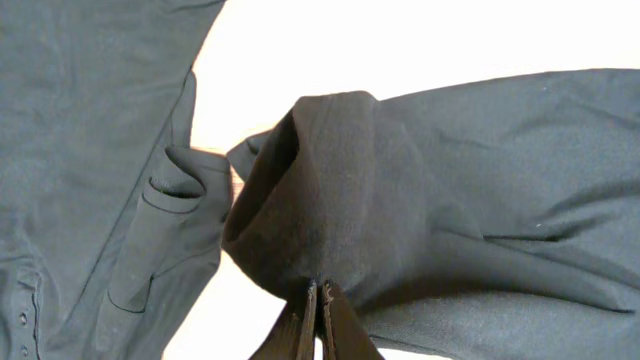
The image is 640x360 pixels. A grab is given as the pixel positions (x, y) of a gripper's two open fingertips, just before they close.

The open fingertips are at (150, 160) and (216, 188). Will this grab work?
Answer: No

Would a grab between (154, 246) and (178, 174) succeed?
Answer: No

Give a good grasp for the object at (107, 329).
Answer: [[133, 190], [199, 231]]

